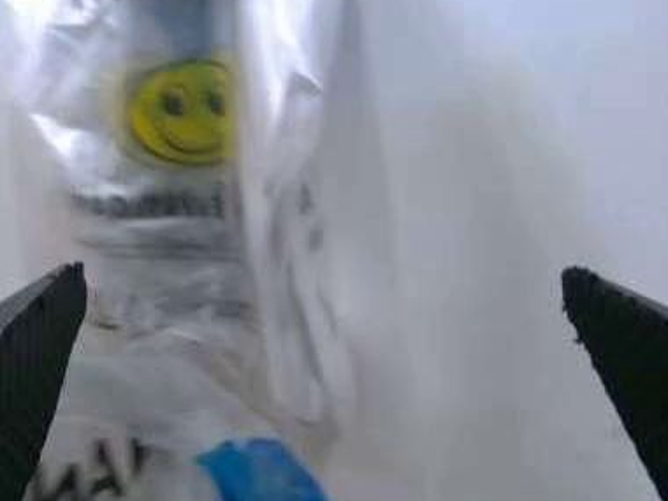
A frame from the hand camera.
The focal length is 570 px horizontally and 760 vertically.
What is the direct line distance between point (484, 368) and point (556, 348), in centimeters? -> 5.4
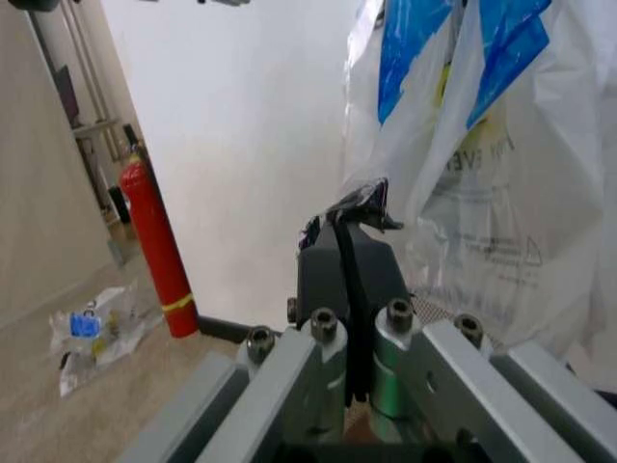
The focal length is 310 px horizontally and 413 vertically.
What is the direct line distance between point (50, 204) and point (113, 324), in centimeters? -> 99.9
